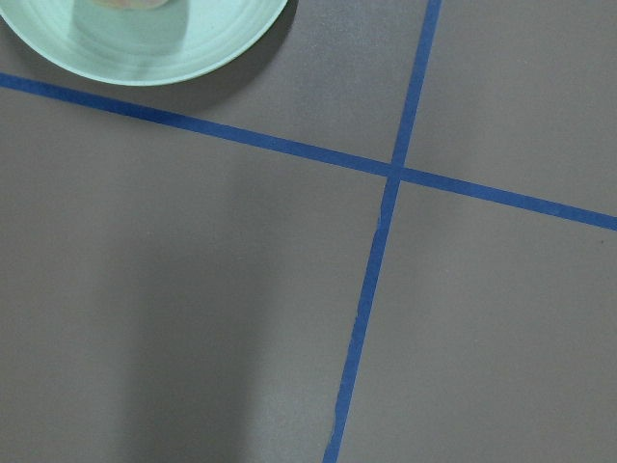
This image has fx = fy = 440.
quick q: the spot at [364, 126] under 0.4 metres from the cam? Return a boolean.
true

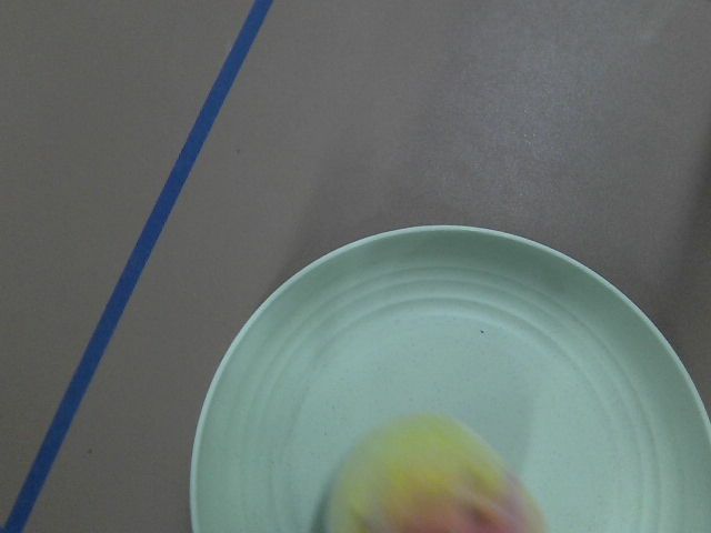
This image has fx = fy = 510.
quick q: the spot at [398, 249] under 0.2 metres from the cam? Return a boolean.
false

